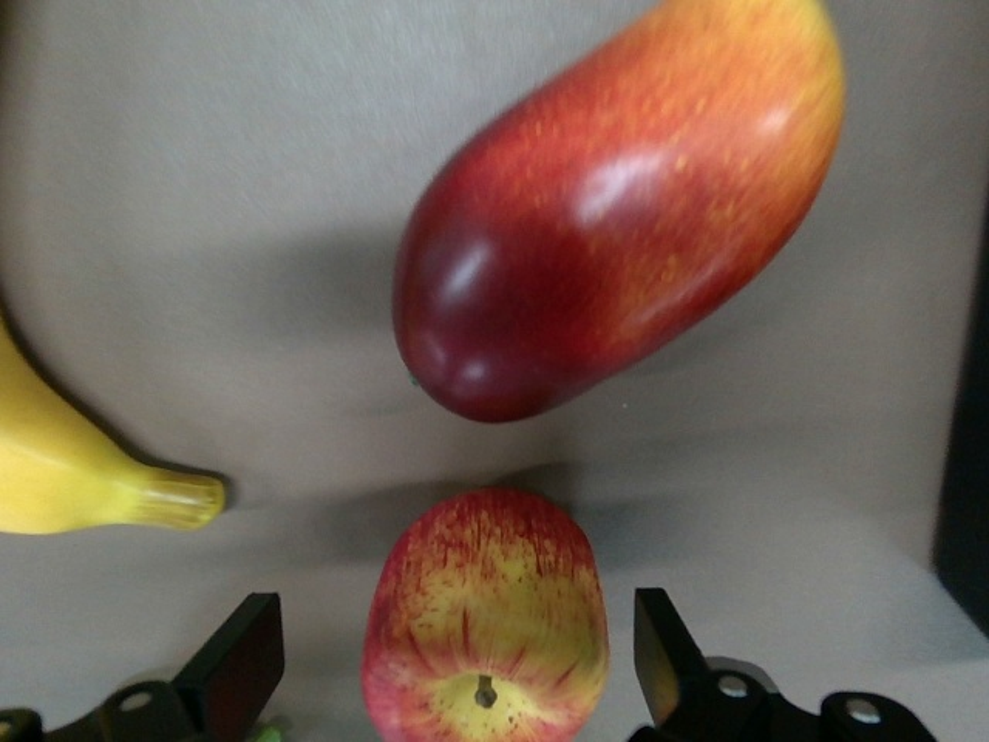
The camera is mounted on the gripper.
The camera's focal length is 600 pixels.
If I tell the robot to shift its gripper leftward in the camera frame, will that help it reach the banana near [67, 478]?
yes
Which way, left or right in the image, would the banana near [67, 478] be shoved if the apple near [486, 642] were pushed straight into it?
left
